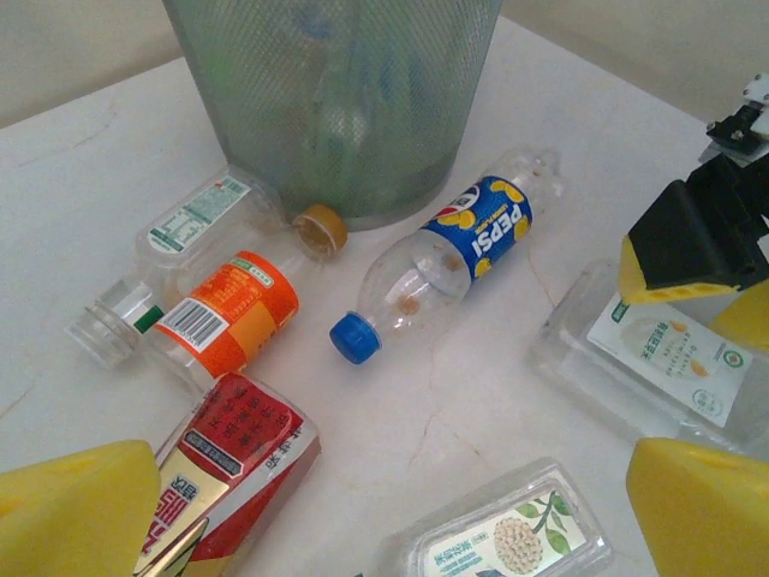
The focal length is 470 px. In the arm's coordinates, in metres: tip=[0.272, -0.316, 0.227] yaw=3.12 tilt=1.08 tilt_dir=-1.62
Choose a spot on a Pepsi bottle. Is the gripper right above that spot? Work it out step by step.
Pepsi bottle: at (447, 259)
Spot straight below the gripper: (372, 570)
Error right in the image ≈ 0.046 m
Error up in the image ≈ 0.177 m
Image right, in the arm's axes = (cos(yaw), sin(yaw)) = (cos(3.12), sin(3.12)) = (-1.000, 0.022)
Image up, in the arm's axes = (-sin(yaw), cos(yaw)) = (-0.022, -1.000)
Move = error right · image right + error up · image up = 0.046 · (-1.000, 0.022) + 0.177 · (-0.022, -1.000) = (-0.050, -0.176) m
Goal = tip + move = (0.272, -0.316) + (-0.050, -0.176) = (0.222, -0.492) m
Length of the move = √((-0.050)² + (-0.176)²) = 0.183 m
Lined up (within 0.02 m)? 0.183 ≥ 0.02, so no
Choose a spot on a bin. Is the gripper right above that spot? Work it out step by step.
Bin: at (337, 108)
Spot straight below the gripper: (372, 570)
Error right in the image ≈ -0.028 m
Error up in the image ≈ 0.233 m
Image right, in the arm's axes = (cos(yaw), sin(yaw)) = (cos(3.12), sin(3.12)) = (-1.000, 0.022)
Image up, in the arm's axes = (-sin(yaw), cos(yaw)) = (-0.022, -1.000)
Move = error right · image right + error up · image up = -0.028 · (-1.000, 0.022) + 0.233 · (-0.022, -1.000) = (0.023, -0.234) m
Goal = tip + move = (0.272, -0.316) + (0.023, -0.234) = (0.295, -0.550) m
Length of the move = √(0.023² + (-0.234)²) = 0.235 m
Lined up (within 0.02 m)? 0.235 ≥ 0.02, so no
